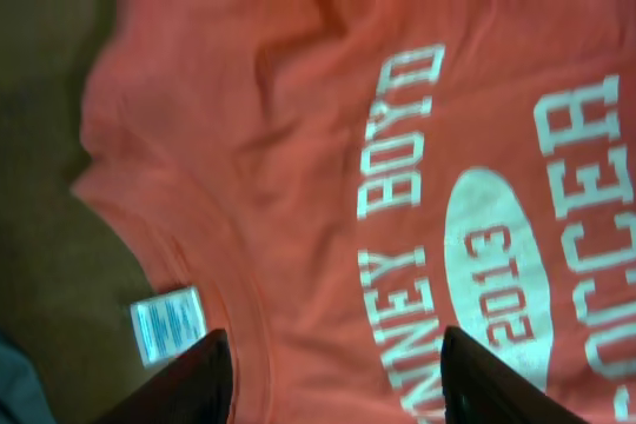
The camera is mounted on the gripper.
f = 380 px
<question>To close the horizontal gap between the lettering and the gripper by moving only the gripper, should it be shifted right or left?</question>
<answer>right</answer>
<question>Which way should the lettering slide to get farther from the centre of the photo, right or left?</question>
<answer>right</answer>
